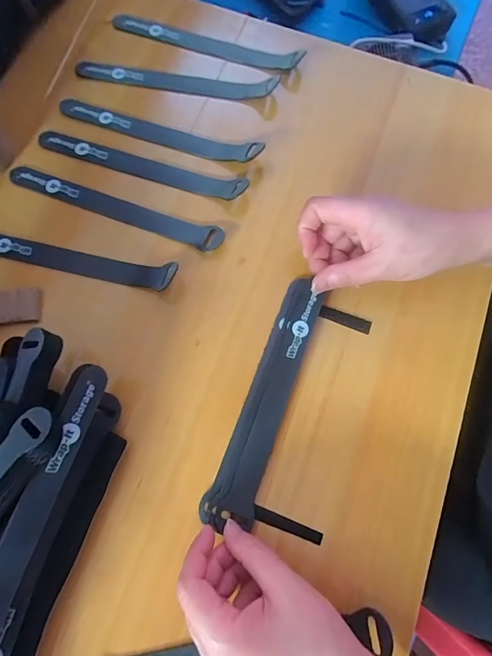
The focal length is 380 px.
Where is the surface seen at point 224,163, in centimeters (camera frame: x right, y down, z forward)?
(-2.0, -15.3, 34.8)

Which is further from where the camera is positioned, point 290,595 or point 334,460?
point 334,460

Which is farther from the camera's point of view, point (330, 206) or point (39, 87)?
point (39, 87)

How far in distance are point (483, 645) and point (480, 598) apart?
5.7cm

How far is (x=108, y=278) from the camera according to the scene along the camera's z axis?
12.60 inches

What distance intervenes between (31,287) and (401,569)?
0.359m

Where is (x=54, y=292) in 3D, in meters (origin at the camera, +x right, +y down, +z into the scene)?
(-0.163, -0.030, 0.318)

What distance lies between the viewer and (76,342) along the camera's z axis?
304 millimetres

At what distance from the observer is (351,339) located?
0.306 metres

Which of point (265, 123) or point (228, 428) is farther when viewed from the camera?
point (265, 123)

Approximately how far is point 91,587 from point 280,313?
0.793ft

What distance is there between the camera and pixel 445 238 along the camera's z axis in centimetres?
26.3

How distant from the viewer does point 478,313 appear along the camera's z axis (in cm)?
30.6

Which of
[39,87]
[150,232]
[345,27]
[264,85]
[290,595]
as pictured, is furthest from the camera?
[345,27]

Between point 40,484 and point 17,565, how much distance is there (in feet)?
0.165

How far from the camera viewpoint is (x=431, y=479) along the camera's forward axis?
27.5cm

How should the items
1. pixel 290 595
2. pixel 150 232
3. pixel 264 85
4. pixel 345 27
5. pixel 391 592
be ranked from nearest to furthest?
1. pixel 290 595
2. pixel 391 592
3. pixel 150 232
4. pixel 264 85
5. pixel 345 27

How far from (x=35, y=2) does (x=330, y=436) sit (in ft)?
1.769

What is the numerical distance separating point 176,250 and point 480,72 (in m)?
1.376

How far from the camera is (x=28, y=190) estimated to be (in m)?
0.347

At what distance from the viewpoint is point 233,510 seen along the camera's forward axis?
0.878 ft

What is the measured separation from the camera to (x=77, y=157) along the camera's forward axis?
14.02 inches

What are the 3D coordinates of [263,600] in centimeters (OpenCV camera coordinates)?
(1.0, 16.2, 22.2)
